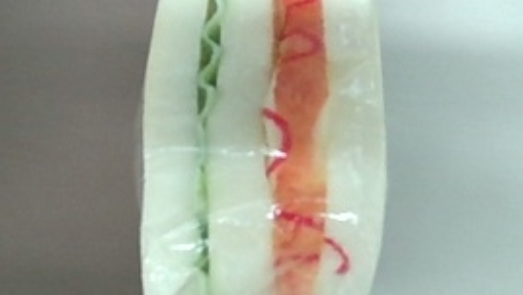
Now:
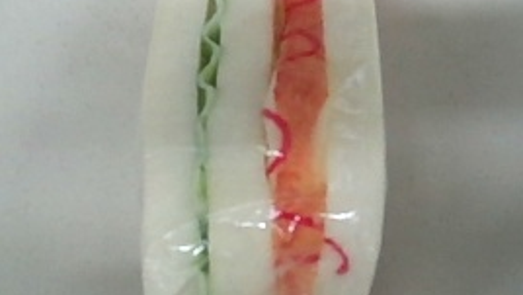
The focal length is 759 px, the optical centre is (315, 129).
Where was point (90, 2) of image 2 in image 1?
[498, 80]
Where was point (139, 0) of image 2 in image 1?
out of view
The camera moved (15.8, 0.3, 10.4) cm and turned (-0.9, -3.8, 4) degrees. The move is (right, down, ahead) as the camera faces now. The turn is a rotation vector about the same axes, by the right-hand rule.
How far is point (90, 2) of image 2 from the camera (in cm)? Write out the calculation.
Match in image 1: (498, 80)
Lens distortion: small
With the camera's turn undone = (498, 80) rotated by (0.9, 3.8, -4) degrees = (548, 52)
Shift in x = 548 − 90 = 458 px
Pixels from centre = 548 − 315 = 233 px
Depth = (focal length × move right − pixels from centre × move ahead) / shift = (759 × 15.8 − 233 × 10.4) / 458 = (11992.2 − 2423.2) / 458 = 9569 / 458 = 20.9 cm
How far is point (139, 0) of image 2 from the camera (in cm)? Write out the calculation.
Match in image 1: out of view, so can't triangulate
Depth ≈ 20.9 cm
